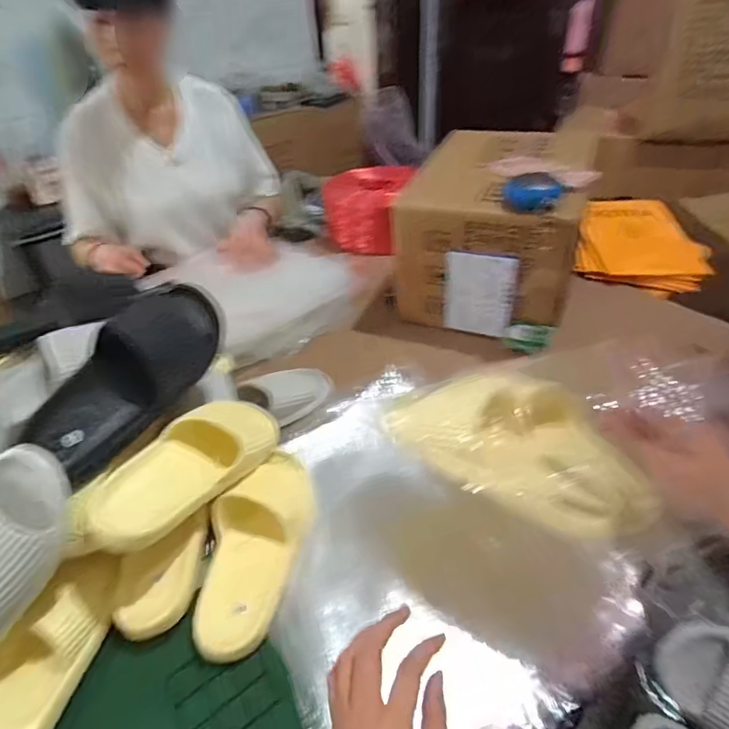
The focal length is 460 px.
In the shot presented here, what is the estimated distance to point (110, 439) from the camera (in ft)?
1.643

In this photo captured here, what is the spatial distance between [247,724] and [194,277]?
2.377ft

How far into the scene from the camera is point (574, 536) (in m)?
0.404

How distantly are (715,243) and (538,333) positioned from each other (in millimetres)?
872

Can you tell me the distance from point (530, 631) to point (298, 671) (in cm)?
23.9

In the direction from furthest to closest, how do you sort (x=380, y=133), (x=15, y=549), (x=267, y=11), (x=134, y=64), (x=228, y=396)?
(x=380, y=133), (x=267, y=11), (x=134, y=64), (x=228, y=396), (x=15, y=549)

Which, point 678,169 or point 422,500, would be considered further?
point 678,169

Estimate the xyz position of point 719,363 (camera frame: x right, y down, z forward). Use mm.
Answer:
(550, -2, 721)

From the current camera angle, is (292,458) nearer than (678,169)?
Yes

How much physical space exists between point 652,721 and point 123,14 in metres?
1.274

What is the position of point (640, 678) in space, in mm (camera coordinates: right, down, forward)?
(309, 353, 522)

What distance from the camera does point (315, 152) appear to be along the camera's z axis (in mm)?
2049

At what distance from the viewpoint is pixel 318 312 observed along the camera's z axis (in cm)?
83.2

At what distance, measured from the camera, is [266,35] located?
208.5cm

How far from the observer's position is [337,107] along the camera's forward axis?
6.508ft

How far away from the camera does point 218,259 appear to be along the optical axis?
986mm

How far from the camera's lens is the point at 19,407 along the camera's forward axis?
527 mm

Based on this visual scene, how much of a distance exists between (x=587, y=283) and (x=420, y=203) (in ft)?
1.413

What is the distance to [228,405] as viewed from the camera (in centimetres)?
58.8

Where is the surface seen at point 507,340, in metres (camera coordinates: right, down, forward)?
(0.239, -0.040, 0.780)

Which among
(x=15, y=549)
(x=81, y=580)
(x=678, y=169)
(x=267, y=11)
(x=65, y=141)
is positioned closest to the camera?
(x=15, y=549)

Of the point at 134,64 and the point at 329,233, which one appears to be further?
the point at 329,233
